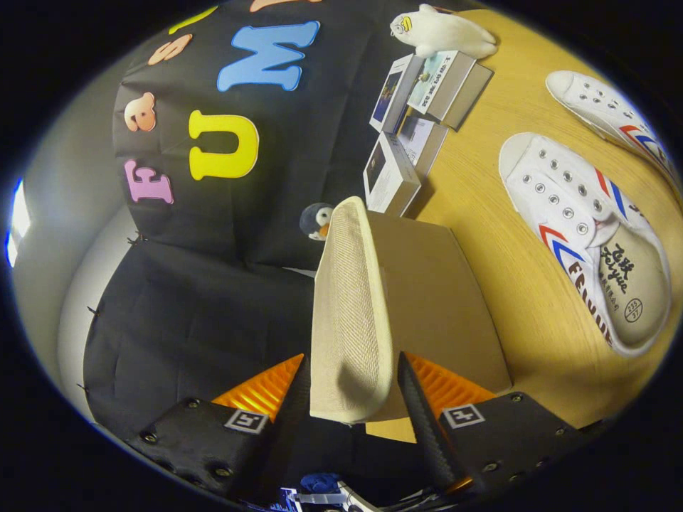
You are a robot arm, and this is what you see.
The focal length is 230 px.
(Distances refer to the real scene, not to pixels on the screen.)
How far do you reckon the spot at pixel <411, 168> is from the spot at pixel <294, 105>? About 52.6 cm
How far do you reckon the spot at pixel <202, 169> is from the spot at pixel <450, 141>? About 92.5 cm
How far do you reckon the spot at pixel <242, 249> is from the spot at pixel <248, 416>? About 123.3 cm
